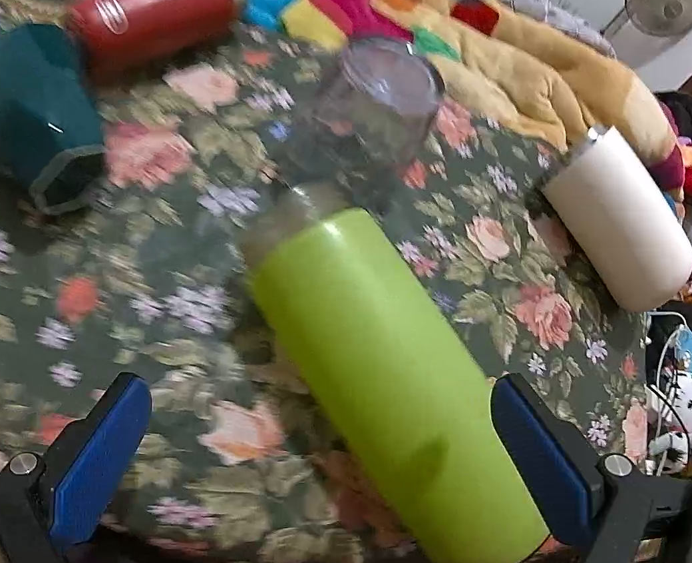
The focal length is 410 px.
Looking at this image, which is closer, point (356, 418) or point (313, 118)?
point (356, 418)

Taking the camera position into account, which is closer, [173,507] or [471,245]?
[173,507]

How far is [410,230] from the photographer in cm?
24.1

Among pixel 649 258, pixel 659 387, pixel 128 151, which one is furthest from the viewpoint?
pixel 659 387

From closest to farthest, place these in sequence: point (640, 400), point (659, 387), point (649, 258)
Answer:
point (649, 258), point (640, 400), point (659, 387)

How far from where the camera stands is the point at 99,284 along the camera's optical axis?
16.7cm

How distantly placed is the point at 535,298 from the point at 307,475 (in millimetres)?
187

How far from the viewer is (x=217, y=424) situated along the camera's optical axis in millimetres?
164

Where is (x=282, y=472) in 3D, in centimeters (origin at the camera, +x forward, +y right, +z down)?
(16.6, -2.7, 8.4)

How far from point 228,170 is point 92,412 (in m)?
0.16

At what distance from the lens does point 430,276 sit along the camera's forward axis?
0.767 ft

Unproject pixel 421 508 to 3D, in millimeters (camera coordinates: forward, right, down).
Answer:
(136, 29, 85)

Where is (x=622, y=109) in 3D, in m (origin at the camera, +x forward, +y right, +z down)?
(0.535, 0.477, -0.282)

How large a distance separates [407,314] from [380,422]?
0.133 feet

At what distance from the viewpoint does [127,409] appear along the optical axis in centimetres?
9.4

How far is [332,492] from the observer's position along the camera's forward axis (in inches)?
6.70

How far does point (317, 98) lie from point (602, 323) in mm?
269

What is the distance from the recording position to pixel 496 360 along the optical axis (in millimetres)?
229

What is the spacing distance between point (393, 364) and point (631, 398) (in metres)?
0.26

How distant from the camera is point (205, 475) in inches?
6.06

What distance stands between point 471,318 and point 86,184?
0.721 feet

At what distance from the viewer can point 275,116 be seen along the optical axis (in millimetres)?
239

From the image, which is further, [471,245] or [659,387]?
[659,387]
